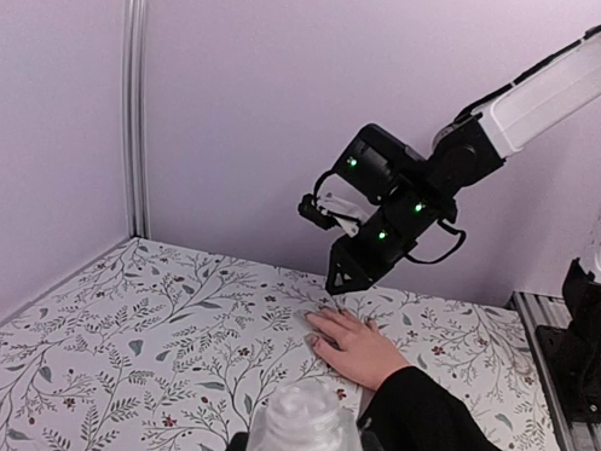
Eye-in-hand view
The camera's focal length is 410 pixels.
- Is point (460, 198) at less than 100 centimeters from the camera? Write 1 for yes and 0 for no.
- 1
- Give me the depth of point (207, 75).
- 0.676 meters.
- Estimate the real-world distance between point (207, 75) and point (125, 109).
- 0.174 meters.
